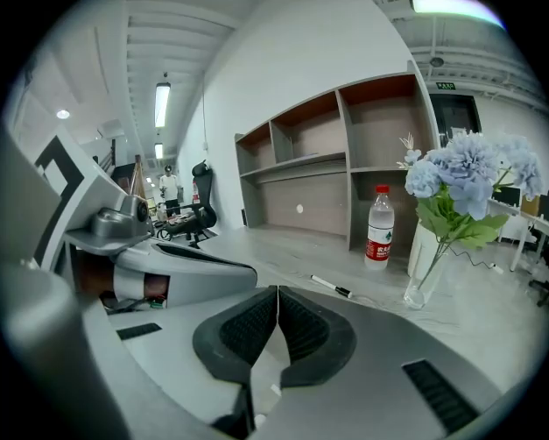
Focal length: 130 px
Q: Compute the depth of the point at (299, 202) in camera coordinates. (in centimetres)
A: 68.9 centimetres
Q: Roughly how far is the red cap at (382, 188) from the black cap at (344, 292) in the actual scene in centimetres?
A: 25.5 centimetres
Q: How far into the scene is the black cap at (344, 292), counting from the camera in centimetres?
A: 25.2 centimetres
